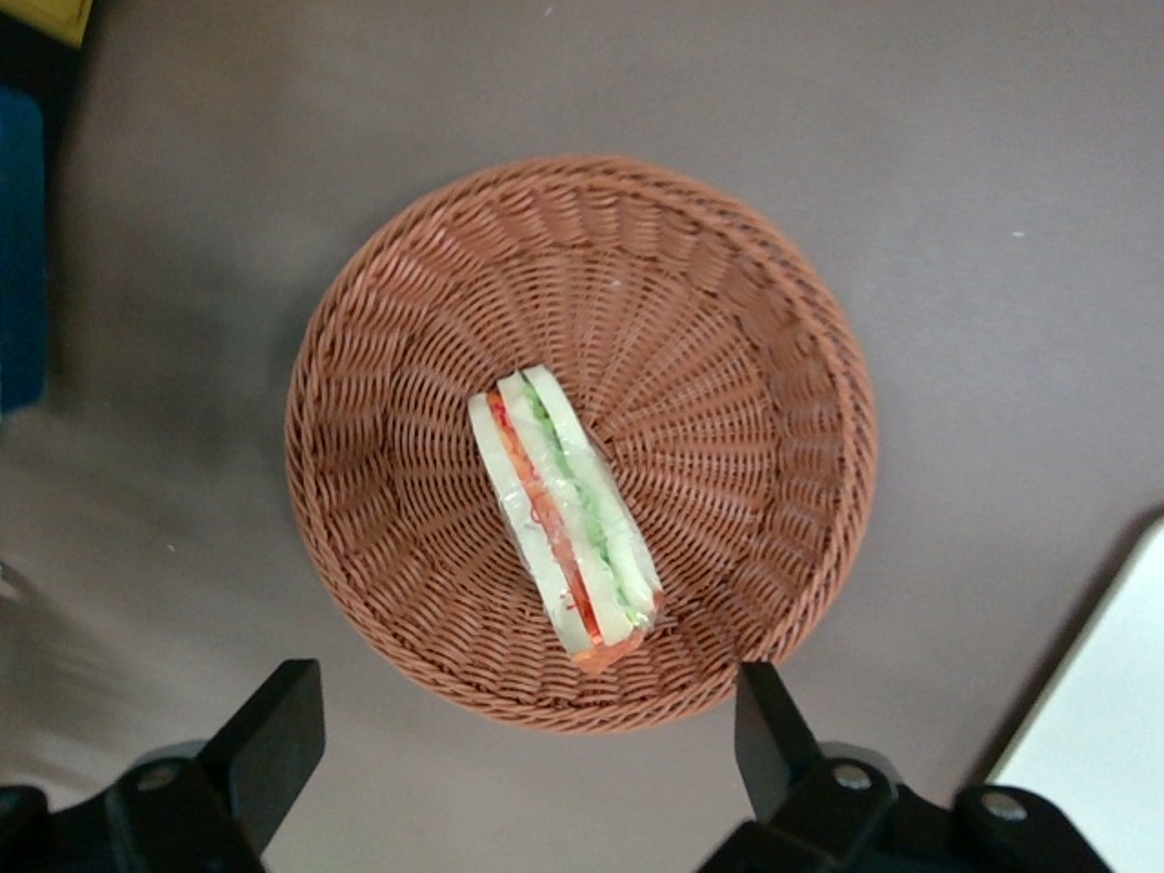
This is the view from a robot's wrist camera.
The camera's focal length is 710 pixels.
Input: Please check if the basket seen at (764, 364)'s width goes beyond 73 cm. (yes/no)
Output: No
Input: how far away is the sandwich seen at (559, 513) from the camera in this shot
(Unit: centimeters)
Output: Roughly 31.7 cm
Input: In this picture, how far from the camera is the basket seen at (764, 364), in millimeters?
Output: Roughly 373 mm
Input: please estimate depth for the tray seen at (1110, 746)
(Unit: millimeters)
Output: Roughly 415 mm
